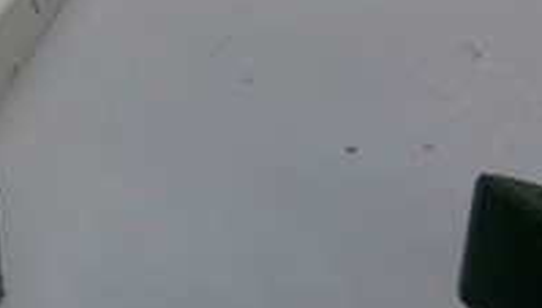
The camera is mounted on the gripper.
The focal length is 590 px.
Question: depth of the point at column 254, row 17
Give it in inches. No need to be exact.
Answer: 9 inches

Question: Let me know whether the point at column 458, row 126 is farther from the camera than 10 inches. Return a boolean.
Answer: False

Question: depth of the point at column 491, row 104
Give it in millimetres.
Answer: 195 millimetres

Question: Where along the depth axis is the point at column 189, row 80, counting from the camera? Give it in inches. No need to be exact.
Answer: 8 inches

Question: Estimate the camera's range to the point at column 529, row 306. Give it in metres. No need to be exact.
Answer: 0.08 metres

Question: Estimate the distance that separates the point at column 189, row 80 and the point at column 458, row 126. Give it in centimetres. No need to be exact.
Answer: 9 centimetres

